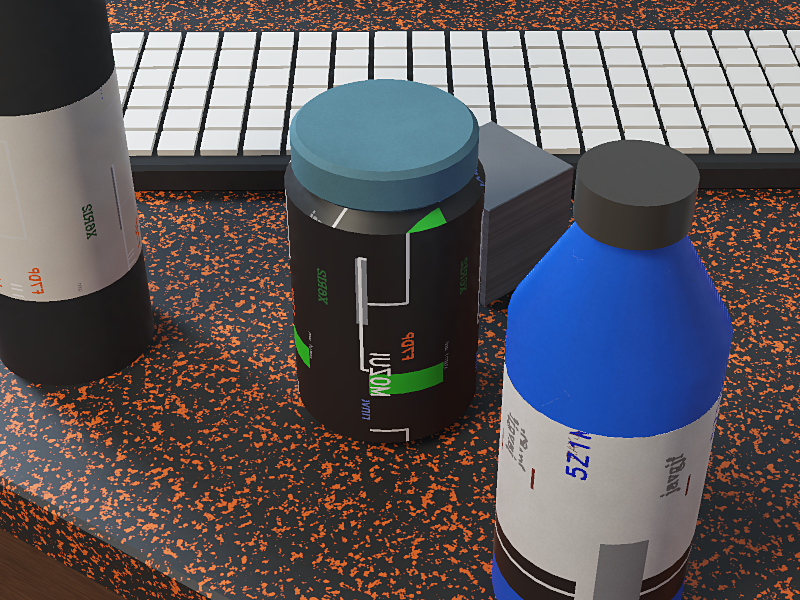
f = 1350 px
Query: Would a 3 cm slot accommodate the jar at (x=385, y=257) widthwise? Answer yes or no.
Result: no
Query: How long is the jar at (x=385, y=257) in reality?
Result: approx. 12.4 cm
